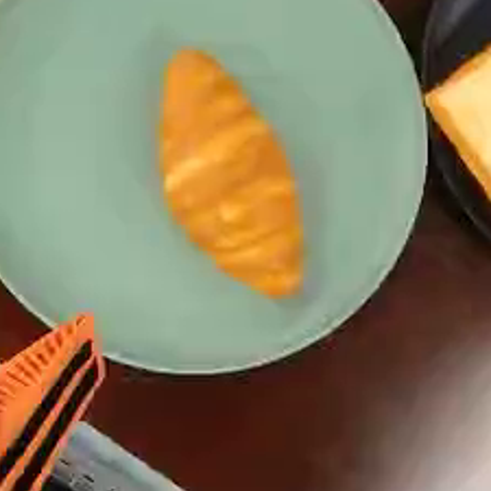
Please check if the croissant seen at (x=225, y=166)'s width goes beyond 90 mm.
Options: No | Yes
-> No
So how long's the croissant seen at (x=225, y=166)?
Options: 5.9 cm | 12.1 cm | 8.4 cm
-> 12.1 cm
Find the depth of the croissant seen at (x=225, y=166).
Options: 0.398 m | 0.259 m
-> 0.259 m
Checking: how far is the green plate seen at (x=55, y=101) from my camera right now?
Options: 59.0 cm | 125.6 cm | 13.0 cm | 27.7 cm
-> 27.7 cm
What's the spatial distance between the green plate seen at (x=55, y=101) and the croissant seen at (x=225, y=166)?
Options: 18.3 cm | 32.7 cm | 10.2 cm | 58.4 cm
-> 10.2 cm
